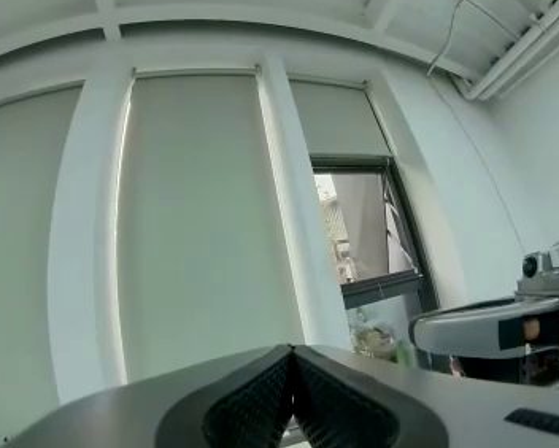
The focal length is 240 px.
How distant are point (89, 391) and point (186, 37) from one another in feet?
5.68

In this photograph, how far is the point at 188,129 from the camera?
45.36 inches

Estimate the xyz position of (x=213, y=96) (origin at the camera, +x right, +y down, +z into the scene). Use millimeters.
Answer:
(-376, -729, 1254)

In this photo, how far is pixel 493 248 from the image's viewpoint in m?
1.18

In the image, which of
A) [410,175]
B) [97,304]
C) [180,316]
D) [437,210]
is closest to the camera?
[97,304]

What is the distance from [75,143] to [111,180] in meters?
0.23

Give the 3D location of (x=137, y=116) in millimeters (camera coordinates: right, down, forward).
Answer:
(-754, -572, 1113)

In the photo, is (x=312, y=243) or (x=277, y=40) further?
(x=277, y=40)

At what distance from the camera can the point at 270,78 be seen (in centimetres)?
116.3

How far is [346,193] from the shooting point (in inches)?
58.71

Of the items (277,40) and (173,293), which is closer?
(173,293)

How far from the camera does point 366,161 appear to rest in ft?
4.69

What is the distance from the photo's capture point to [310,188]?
0.98 meters

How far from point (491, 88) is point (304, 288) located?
2404mm

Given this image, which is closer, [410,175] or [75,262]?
[75,262]

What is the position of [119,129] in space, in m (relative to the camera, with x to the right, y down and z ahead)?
(-0.795, -0.475, 1.032)

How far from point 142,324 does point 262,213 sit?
702mm

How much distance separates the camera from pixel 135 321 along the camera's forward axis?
33.07 inches

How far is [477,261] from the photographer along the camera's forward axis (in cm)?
110.3

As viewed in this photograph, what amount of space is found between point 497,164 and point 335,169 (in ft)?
4.69

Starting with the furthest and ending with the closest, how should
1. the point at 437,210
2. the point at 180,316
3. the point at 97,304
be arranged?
the point at 437,210
the point at 180,316
the point at 97,304

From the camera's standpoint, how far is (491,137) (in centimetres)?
162.5

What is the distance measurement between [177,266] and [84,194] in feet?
1.54
